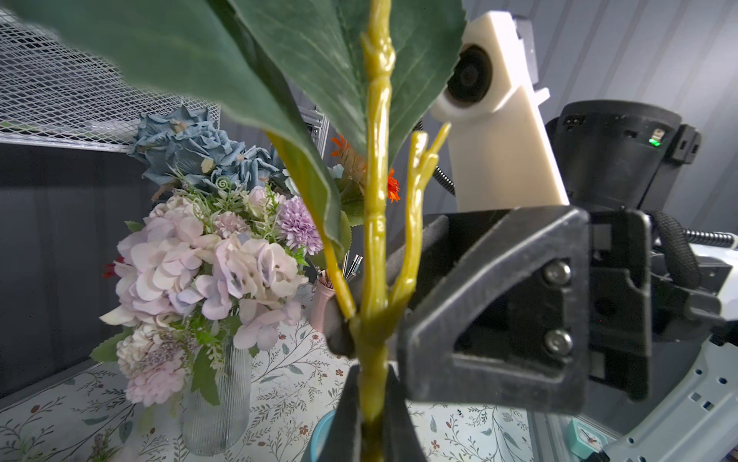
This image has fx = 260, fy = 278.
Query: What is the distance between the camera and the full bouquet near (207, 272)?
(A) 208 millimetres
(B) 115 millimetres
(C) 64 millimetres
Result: (A) 208 millimetres
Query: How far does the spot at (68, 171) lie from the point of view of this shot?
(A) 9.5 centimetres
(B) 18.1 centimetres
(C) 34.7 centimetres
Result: (C) 34.7 centimetres
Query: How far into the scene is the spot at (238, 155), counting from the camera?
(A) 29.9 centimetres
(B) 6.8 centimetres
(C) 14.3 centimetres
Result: (A) 29.9 centimetres
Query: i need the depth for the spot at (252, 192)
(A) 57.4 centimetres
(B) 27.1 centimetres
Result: (B) 27.1 centimetres
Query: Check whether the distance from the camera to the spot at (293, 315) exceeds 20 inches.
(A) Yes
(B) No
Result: (B) No
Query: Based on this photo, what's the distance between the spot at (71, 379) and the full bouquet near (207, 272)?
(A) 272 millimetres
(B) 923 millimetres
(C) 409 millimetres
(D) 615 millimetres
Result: (C) 409 millimetres
